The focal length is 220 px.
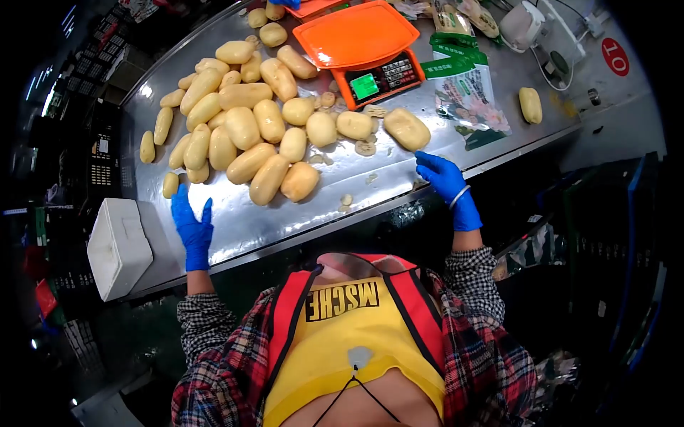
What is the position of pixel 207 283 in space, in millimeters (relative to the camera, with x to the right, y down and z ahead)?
(-271, 149, 377)

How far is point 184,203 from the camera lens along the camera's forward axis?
391 millimetres

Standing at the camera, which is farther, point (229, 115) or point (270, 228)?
point (270, 228)

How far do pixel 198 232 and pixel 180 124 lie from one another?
1.891 feet

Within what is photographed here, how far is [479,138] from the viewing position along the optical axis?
19.82 inches

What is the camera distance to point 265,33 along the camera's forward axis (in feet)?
1.74

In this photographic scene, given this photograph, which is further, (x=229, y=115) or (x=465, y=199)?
(x=229, y=115)

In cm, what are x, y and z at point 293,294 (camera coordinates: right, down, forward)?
(-4.7, 8.5, 21.1)

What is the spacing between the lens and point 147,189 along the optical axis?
0.64 metres

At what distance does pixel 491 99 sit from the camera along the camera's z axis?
486mm

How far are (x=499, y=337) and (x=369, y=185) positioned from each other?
1.455 feet

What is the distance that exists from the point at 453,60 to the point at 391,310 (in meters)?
0.72

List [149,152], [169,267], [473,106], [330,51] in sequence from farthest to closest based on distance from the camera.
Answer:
[169,267], [149,152], [473,106], [330,51]

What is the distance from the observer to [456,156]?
0.52m

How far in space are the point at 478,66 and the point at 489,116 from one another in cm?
19.0

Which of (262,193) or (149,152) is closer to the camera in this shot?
(262,193)

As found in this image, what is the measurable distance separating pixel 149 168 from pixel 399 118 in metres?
0.94

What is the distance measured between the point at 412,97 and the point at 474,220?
15.09 inches

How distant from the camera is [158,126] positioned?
572mm

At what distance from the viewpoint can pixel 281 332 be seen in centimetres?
18.4

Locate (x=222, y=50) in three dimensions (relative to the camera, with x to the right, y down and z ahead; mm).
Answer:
(-373, -518, 486)

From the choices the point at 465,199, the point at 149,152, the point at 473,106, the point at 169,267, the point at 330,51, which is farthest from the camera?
the point at 169,267

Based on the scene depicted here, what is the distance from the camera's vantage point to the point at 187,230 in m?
0.38
